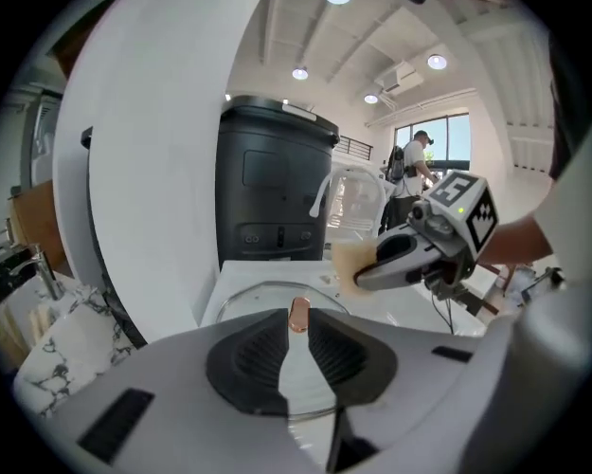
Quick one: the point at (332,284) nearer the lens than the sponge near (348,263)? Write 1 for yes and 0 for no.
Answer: 0
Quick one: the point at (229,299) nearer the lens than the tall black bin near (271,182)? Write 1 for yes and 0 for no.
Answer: 1
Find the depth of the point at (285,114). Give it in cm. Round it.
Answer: Close to 39 cm.
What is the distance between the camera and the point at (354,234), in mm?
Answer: The depth is 1000 mm.
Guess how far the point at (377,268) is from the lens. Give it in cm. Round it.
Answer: Roughly 15 cm from the viewpoint.
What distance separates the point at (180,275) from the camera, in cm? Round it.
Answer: Depth: 22 cm.
